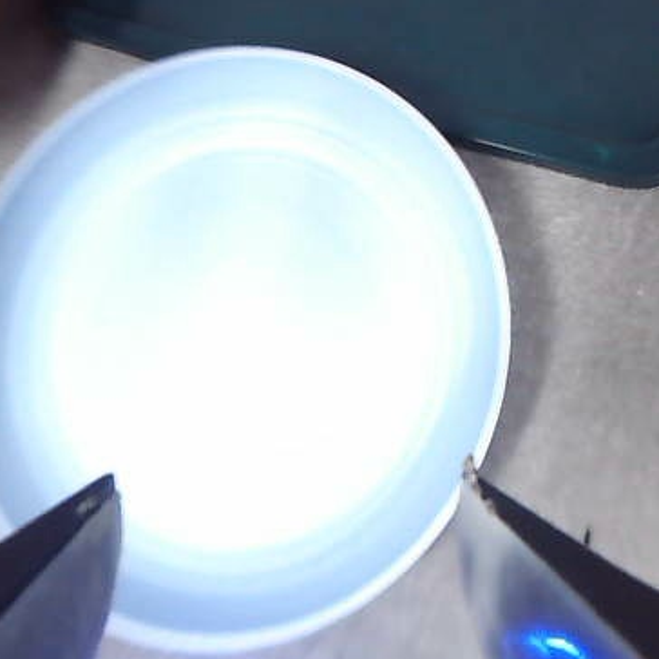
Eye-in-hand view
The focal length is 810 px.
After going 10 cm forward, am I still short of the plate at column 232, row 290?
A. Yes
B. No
A

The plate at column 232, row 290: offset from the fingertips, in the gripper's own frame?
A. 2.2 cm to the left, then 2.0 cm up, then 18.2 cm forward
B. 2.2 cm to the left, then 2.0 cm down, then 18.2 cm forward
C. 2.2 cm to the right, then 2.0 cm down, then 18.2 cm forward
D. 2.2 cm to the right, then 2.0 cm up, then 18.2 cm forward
B

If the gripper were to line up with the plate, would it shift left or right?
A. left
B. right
A

